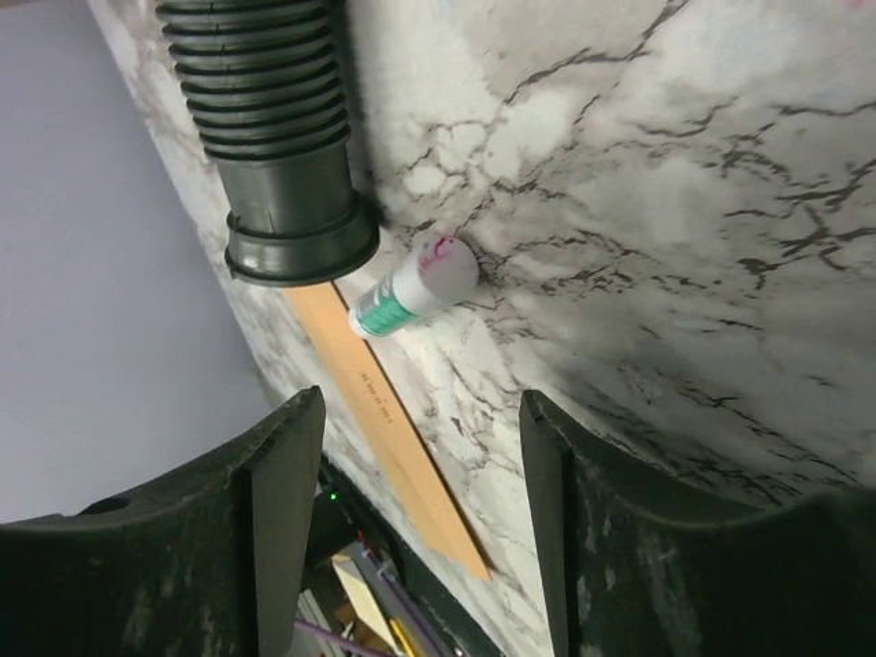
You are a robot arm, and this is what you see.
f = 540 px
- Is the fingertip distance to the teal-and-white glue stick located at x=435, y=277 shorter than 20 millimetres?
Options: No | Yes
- No
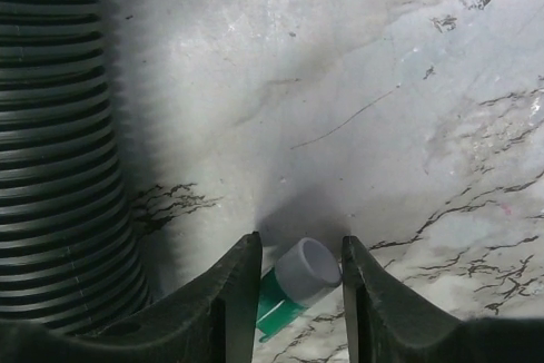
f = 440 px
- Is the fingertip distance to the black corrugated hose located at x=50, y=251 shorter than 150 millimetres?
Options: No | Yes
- Yes
